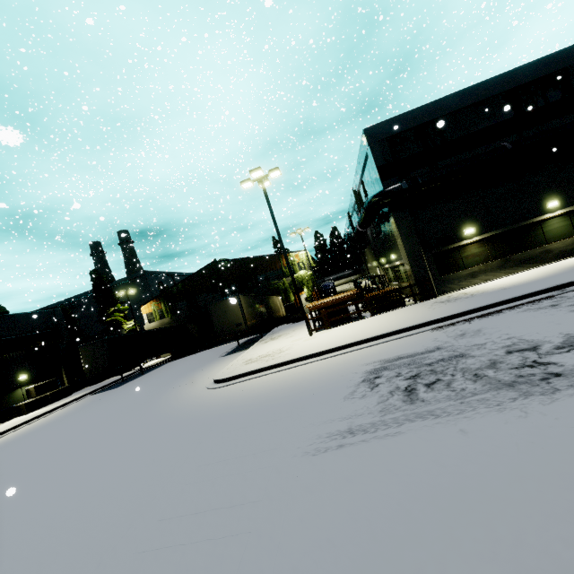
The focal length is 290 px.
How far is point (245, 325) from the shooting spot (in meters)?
21.3

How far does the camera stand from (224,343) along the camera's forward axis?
131 ft

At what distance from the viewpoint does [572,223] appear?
16.1 metres

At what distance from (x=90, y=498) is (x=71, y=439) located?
720cm

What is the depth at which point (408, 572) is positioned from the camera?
2775 millimetres

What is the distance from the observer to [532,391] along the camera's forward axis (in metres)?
5.03

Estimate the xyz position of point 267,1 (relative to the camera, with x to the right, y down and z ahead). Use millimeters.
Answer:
(-386, -5723, 5750)

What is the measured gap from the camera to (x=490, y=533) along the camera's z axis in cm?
288

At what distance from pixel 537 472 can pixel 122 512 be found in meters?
6.65

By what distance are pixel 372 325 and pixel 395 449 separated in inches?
387

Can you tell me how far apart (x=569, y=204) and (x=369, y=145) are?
1156cm

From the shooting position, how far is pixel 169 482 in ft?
19.2

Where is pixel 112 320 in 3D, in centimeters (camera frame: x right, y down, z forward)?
(-2270, 438, 3734)

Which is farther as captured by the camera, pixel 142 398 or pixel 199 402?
pixel 142 398

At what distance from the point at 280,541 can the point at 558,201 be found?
838 inches

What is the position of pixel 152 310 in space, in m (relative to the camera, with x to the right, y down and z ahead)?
(-18.41, 3.26, 39.41)

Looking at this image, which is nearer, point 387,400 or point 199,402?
point 387,400

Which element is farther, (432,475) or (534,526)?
(432,475)

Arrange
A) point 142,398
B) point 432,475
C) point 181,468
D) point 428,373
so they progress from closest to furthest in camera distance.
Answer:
point 432,475, point 181,468, point 428,373, point 142,398

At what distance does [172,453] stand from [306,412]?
3.55 metres

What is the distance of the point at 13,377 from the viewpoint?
916 inches

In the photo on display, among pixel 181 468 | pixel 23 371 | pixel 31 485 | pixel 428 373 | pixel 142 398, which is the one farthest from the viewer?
pixel 23 371

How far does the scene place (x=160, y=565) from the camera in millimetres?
3820
